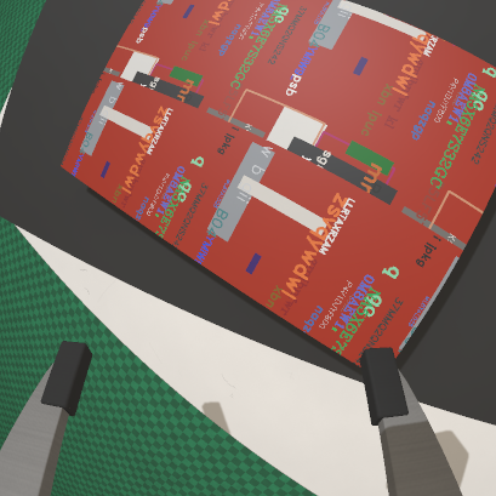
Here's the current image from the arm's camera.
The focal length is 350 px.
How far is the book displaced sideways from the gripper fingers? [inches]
Right 1.2 inches.
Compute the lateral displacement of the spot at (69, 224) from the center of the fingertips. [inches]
Left 4.5 inches.
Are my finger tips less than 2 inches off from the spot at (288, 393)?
No.
